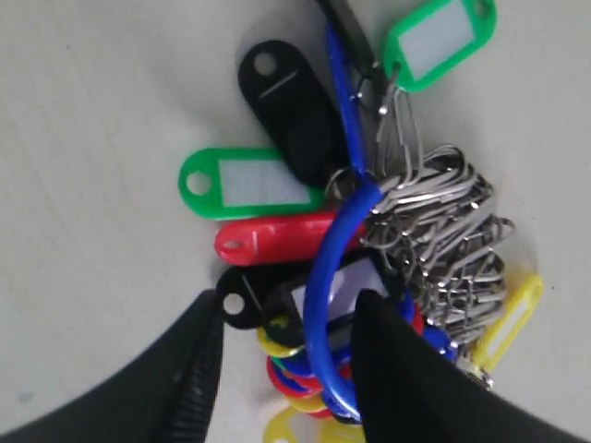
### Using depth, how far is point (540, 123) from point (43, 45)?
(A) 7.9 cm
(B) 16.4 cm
B

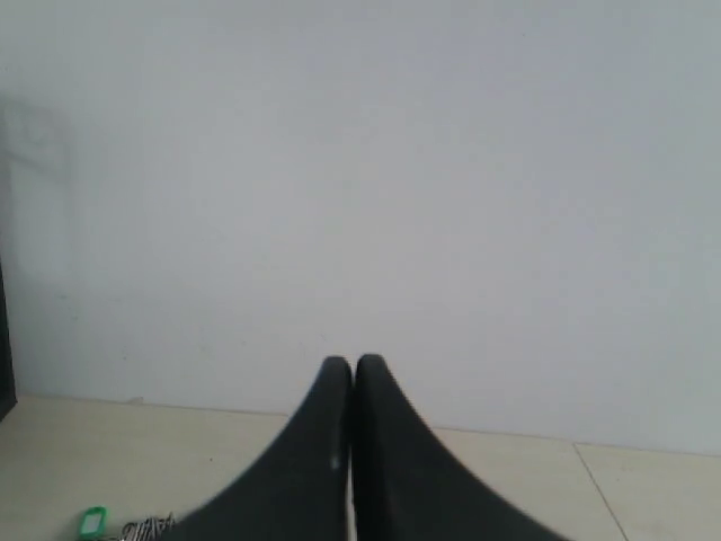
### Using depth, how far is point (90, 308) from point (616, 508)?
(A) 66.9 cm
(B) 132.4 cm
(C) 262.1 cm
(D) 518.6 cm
A

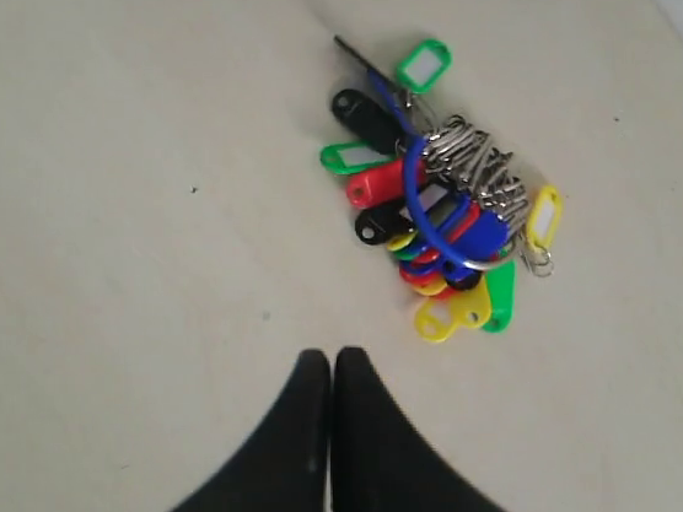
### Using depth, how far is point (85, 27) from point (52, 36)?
1.7 cm

